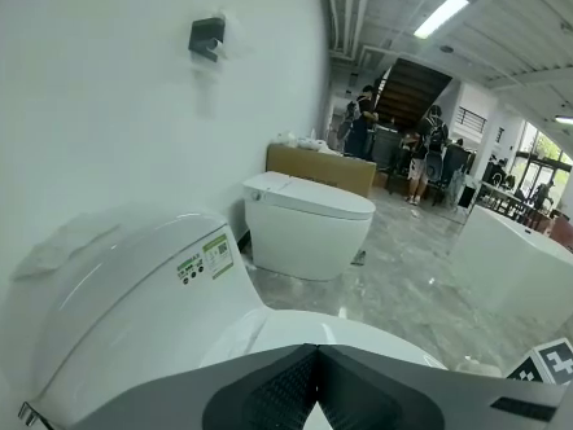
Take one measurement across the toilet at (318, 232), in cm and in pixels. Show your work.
True span ~ 63.7 cm
Endpoints: (245, 213), (360, 244)
Span in pixels = sqrt((360 - 245)**2 + (244 - 213)**2) = 119 px
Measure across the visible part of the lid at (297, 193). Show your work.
True span ~ 67.2 cm
Endpoints: (246, 182), (373, 210)
Span in pixels = sqrt((373 - 246)**2 + (210 - 182)**2) = 130 px
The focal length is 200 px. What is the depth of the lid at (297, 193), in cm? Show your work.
Depth = focal length * true span / span in pixels = 200 * 67.2 / 130 = 103.4 cm
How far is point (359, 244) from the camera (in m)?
1.093
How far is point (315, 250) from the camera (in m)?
1.042
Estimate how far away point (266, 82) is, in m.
1.014
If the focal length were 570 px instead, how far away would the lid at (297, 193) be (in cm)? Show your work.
Depth = focal length * true span / span in pixels = 570 * 67.2 / 130 = 294.6 cm
